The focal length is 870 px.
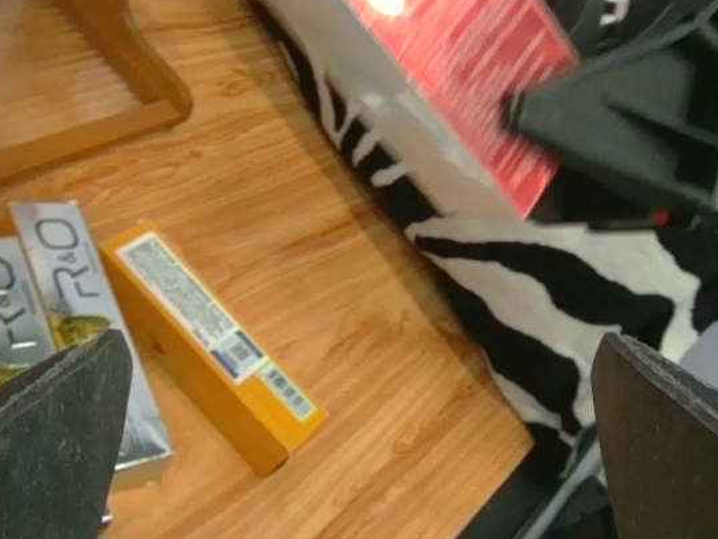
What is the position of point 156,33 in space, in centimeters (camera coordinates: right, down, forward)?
(-18.8, -21.8, 79.5)

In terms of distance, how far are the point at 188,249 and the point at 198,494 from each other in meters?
0.197

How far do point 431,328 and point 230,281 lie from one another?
19.4 centimetres

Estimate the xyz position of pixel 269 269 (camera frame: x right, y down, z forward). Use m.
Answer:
(-0.072, 0.000, 0.693)

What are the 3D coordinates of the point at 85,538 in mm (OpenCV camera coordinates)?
(-40, 39, 127)

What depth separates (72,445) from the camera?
11.9 cm

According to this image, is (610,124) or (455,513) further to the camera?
(455,513)

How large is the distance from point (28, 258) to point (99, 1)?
0.284 m

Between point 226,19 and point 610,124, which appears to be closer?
point 610,124

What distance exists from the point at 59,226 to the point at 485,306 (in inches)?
14.17

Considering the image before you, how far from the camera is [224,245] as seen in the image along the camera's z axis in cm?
68.1

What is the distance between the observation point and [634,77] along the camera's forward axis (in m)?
0.284

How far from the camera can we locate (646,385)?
0.402 feet

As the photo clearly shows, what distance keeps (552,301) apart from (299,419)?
0.250 m

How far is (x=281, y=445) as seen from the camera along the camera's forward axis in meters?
0.550

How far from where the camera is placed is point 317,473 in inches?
23.69

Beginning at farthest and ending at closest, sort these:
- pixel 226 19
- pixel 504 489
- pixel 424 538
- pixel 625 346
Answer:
pixel 226 19 > pixel 504 489 > pixel 424 538 > pixel 625 346

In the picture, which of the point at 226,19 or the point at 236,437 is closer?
the point at 236,437

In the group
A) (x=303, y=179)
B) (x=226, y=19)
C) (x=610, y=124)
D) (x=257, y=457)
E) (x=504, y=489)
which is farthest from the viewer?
(x=226, y=19)

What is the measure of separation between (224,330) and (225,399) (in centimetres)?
4.6

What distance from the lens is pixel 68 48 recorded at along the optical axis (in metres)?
0.711

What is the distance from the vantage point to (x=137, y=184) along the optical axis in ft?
2.199

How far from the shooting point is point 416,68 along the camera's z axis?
0.828 feet
